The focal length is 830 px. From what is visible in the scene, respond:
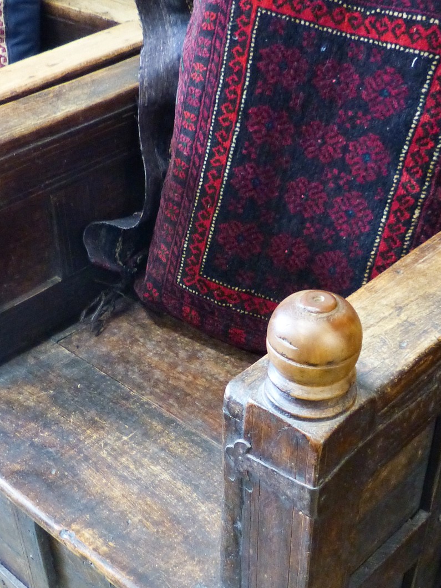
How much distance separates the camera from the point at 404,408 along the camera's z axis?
2.31ft

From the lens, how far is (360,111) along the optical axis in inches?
37.3

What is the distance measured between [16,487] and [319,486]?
0.47 metres

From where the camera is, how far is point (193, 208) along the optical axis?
3.54 ft

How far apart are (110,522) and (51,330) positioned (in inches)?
15.4

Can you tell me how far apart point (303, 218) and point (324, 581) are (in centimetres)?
45

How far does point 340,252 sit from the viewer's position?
993mm

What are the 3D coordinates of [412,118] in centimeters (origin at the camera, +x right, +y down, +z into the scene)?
(20, -18, 91)

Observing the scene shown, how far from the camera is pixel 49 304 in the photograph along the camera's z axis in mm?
1200

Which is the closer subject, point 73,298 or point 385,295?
point 385,295

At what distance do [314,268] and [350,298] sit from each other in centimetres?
26

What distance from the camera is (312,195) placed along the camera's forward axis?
997 mm

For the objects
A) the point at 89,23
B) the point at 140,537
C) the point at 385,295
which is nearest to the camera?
the point at 385,295

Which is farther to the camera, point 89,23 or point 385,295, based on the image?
point 89,23

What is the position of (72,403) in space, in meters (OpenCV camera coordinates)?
(-0.19, 0.14, 1.08)

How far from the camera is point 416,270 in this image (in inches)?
31.3

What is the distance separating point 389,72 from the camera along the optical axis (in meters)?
0.92

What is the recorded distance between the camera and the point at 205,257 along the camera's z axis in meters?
1.09

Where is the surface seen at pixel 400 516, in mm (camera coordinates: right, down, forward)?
(187, 232, 859)

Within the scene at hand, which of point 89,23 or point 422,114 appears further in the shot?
point 89,23

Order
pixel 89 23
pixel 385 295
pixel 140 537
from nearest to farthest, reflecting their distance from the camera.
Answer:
pixel 385 295 < pixel 140 537 < pixel 89 23

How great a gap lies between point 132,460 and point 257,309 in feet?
0.83

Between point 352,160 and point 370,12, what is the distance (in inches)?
6.0
